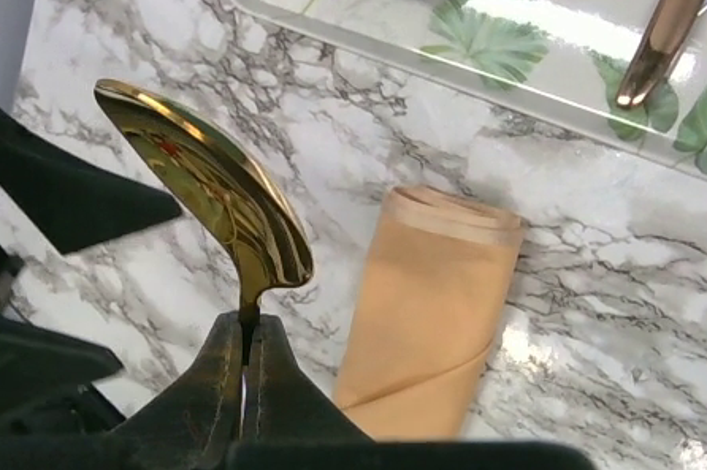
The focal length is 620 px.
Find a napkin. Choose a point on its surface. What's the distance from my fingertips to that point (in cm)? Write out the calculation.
Where the fingertips would meet: at (253, 330), depth ≈ 14.9 cm
Napkin: at (441, 260), depth ≈ 34.9 cm
Forward = object depth − fingertip depth = 34.9 − 14.9 = 20.0 cm
Right of the fingertips ≈ 9.7 cm
Down from the fingertips ≈ -1.3 cm
Distance = √(forward² + right² + down²) = √(20.0² + 9.7² + (-1.3)²) = 22.3 cm
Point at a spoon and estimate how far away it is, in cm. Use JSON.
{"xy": [216, 181], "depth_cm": 12.6}
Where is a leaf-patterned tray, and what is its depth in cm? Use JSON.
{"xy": [533, 30], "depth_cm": 33.1}
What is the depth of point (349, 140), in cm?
41.2
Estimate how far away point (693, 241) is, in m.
0.301
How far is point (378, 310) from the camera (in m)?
0.381
